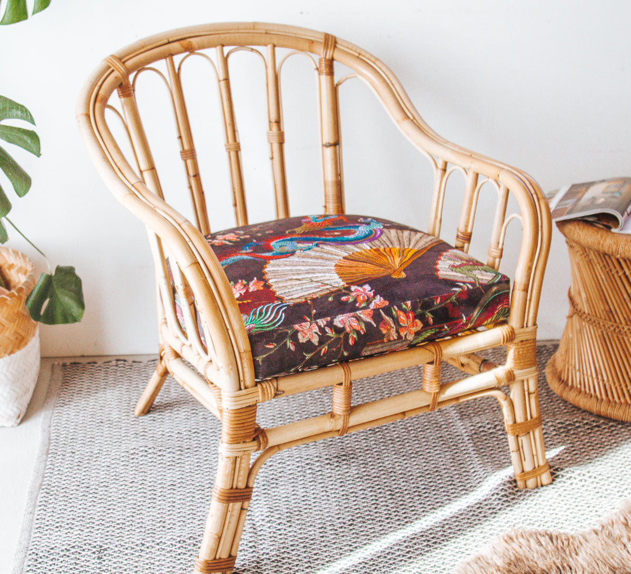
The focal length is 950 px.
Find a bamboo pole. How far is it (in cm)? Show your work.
Location: (231, 139)
Edge pixels: (219, 46), (243, 224)
Apparent span = √((243 − 219)² + (224 − 46)²) = 180 px
Physical span ≈ 34.2 cm
Depth = focal length × physical span / apparent span = 950 × 34.2 / 180 = 180.5 cm
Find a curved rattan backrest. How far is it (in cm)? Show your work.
Location: (271, 54)
Edge pixels: (81, 123), (548, 218)
Apparent span = √((548 − 81)² + (218 − 123)²) = 477 px
Physical span ≈ 84.1 cm
Depth = focal length × physical span / apparent span = 950 × 84.1 / 477 = 167.5 cm
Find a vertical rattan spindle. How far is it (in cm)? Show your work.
Location: (329, 129)
Edge pixels: (325, 34), (333, 212)
Apparent span = √((333 − 325)² + (212 − 34)²) = 178 px
Physical span ≈ 34.4 cm
Depth = focal length × physical span / apparent span = 950 × 34.4 / 178 = 183.6 cm
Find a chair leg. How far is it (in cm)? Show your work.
Location: (527, 419)
Edge pixels: (520, 341), (532, 486)
Apparent span = √((532 − 520)² + (486 − 341)²) = 145 px
Physical span ≈ 25.3 cm
Depth = focal length × physical span / apparent span = 950 × 25.3 / 145 = 165.8 cm
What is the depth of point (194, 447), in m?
1.853
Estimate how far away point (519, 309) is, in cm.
157.8
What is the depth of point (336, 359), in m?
1.461
